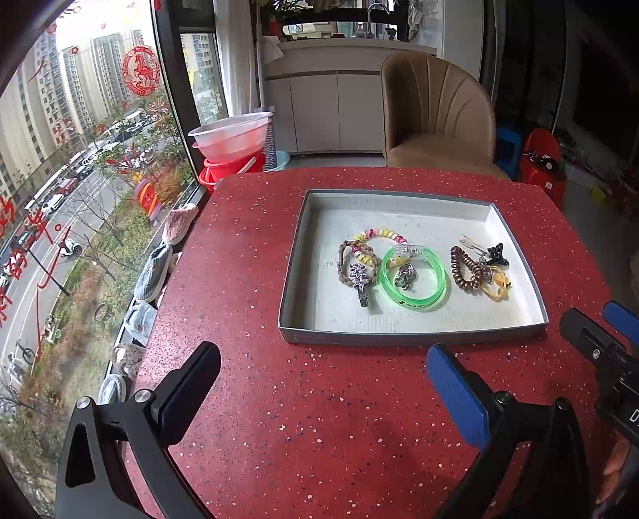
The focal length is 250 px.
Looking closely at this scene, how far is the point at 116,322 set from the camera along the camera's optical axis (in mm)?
635

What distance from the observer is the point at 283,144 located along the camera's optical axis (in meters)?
1.516

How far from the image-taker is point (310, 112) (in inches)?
52.38

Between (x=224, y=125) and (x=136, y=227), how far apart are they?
643 millimetres

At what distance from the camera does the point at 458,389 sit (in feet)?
0.243

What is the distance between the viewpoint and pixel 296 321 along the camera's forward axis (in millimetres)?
245

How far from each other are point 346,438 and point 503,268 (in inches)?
11.26

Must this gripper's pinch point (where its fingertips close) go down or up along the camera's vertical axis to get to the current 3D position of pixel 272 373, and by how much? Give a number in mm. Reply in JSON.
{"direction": "down", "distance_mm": 60}

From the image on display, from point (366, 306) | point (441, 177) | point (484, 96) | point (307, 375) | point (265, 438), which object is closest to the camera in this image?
point (265, 438)

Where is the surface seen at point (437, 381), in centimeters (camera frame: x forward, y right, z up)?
(9.3, 5.1, -4.8)

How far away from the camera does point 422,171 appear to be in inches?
17.07

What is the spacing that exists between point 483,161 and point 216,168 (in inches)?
44.65

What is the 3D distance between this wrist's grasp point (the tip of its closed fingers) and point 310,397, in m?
0.104

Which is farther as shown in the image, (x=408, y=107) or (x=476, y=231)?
(x=408, y=107)

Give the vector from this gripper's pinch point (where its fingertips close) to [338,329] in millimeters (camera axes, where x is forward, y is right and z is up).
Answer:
(107, 16, -21)

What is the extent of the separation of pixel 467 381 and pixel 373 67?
162.2cm

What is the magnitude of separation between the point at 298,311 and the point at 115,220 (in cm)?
82.9

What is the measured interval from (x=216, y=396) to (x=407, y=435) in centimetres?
17.8

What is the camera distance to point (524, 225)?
329 mm

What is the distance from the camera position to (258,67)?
1.021 metres

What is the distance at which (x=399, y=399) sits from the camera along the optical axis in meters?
0.192

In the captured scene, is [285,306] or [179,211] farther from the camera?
[179,211]

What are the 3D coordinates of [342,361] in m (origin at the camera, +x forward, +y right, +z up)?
(0.220, 0.019, -0.083)

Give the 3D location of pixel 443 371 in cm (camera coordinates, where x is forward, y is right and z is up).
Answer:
(8.9, 5.1, -4.1)

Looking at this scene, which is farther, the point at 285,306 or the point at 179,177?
the point at 179,177

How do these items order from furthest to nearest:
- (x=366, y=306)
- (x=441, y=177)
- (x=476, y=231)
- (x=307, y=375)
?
(x=441, y=177) > (x=476, y=231) > (x=366, y=306) > (x=307, y=375)

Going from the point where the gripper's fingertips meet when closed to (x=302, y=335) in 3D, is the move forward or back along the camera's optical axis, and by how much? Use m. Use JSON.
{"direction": "forward", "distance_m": 0.080}
